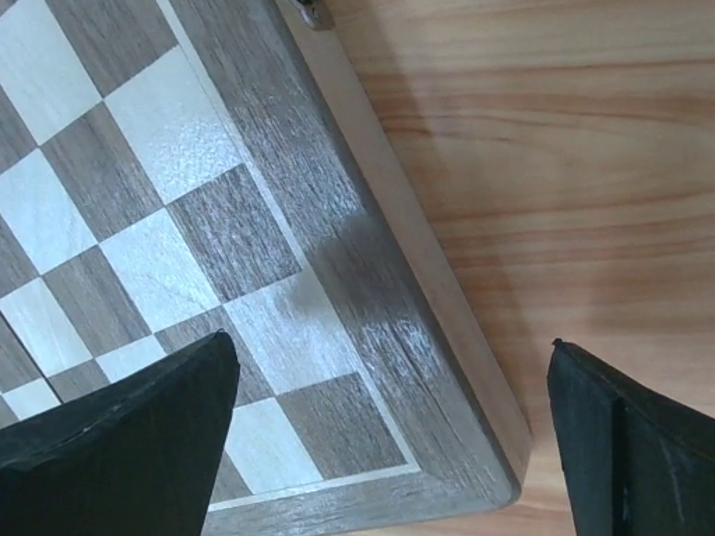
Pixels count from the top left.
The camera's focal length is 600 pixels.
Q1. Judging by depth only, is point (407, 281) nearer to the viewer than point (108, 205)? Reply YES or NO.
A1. YES.

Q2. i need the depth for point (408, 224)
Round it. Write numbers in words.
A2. Fifteen centimetres.

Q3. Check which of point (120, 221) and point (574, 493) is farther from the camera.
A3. Point (120, 221).

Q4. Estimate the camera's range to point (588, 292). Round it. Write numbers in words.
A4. Fifteen centimetres.

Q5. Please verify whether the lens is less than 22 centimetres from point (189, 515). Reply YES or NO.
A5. YES.

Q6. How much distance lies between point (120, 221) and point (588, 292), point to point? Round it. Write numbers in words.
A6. Thirteen centimetres.

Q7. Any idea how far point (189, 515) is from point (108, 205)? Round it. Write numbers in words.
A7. Nine centimetres.

